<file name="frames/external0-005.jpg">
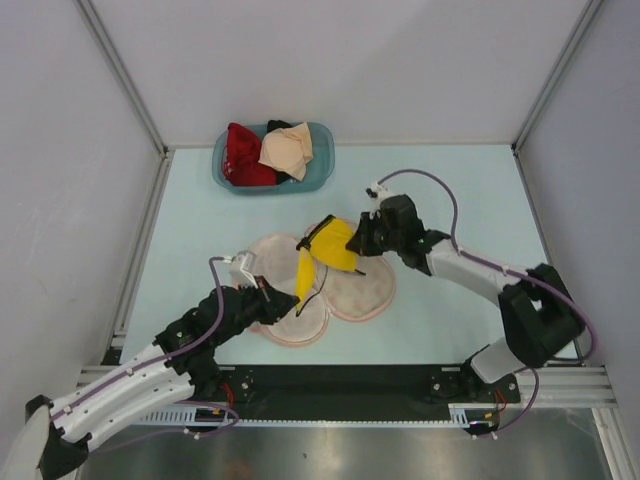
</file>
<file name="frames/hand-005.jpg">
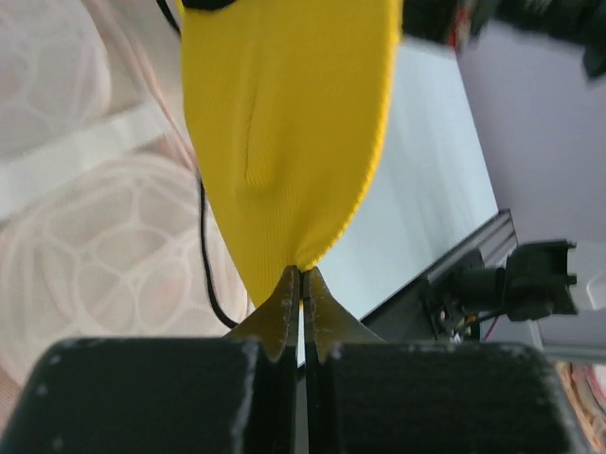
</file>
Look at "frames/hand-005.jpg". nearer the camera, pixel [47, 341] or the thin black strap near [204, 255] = pixel [47, 341]
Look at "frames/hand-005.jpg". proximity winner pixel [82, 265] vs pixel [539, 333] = pixel [82, 265]
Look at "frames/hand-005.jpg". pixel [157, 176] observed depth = 0.24 metres
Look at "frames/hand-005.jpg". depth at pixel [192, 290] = 0.25 metres
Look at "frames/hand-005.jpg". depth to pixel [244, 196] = 0.16 metres
